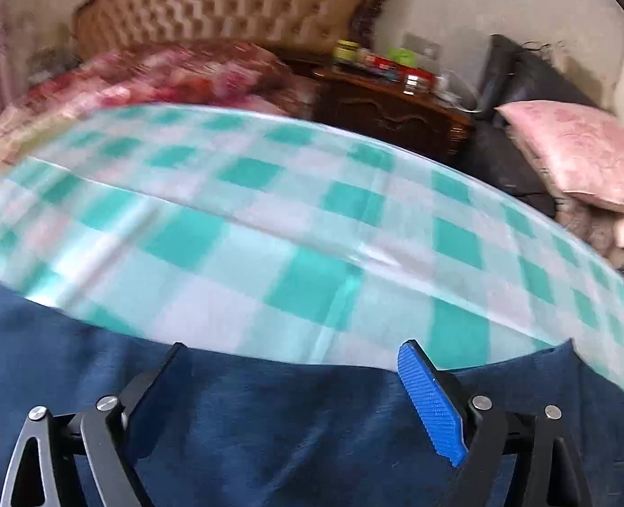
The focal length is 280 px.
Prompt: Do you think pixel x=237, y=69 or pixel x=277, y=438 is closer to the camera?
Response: pixel x=277, y=438

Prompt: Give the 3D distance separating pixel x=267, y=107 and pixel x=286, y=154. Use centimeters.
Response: about 58.1 centimetres

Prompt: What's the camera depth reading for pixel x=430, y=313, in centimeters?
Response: about 19.4 centimetres

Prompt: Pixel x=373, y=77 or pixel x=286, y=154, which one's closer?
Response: pixel x=286, y=154

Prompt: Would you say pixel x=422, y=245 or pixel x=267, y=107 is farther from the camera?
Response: pixel x=267, y=107

